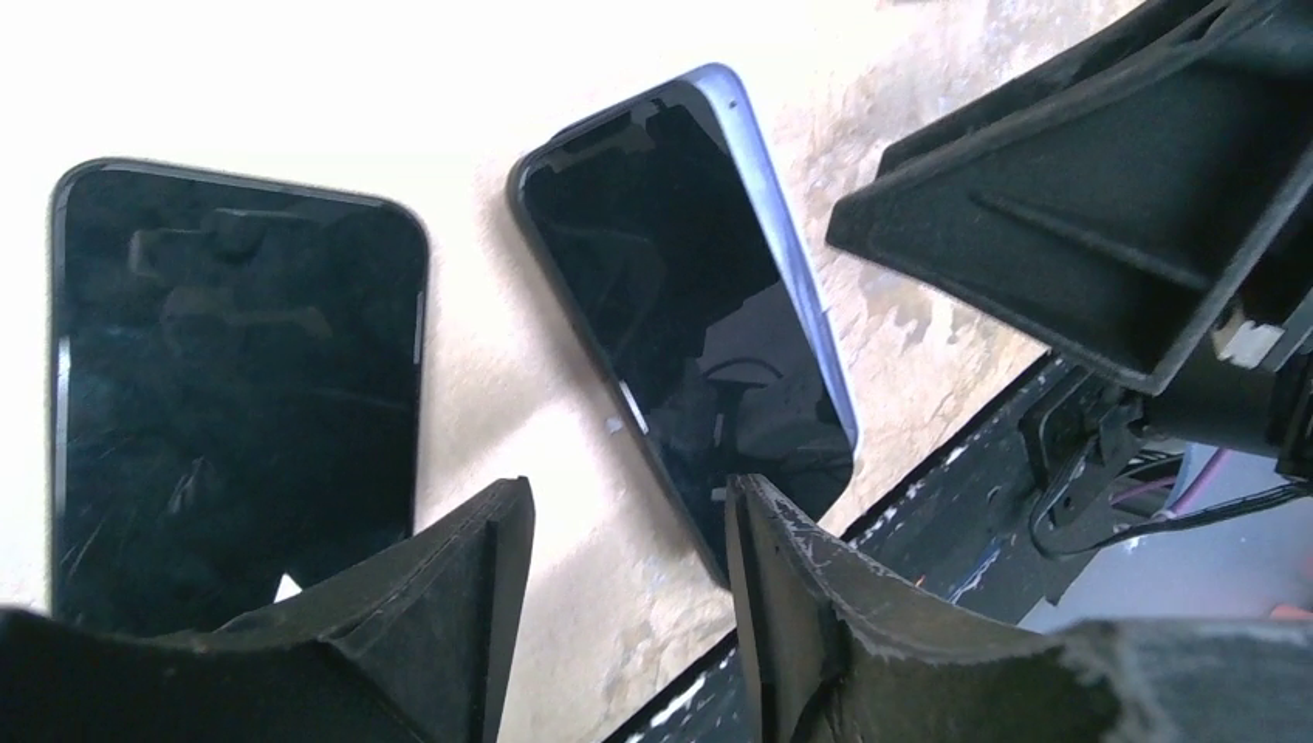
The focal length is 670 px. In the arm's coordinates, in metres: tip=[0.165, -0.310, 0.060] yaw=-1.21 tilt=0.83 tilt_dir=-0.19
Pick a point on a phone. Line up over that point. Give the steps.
Phone: at (239, 287)
Where the gripper would land: (545, 439)
Gap right in the image ≈ -0.073 m
Gap up in the image ≈ 0.044 m
Image right, in the arm's axes = (cos(yaw), sin(yaw)) = (cos(-1.21), sin(-1.21)) = (0.353, -0.936)
Image up, in the arm's axes = (-sin(yaw), cos(yaw)) = (0.936, 0.353)
Move = gap right × image right + gap up × image up = -0.073 × (0.353, -0.936) + 0.044 × (0.936, 0.353) = (0.015, 0.084) m
Target = tip + move = (0.165, -0.310) + (0.015, 0.084) = (0.180, -0.226) m
Distance to move = √(0.015² + 0.084²) = 0.085 m
Lined up before the move (within 0.02 m)? 0.085 ≥ 0.02, so no
